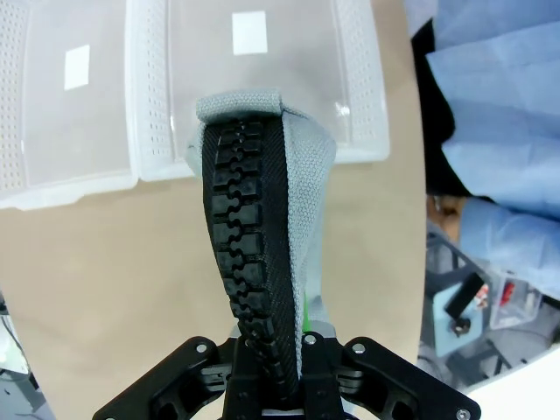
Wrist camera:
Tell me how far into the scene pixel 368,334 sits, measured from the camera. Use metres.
0.365

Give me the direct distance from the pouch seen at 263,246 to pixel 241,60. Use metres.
0.285

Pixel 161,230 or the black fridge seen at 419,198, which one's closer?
no black fridge in view

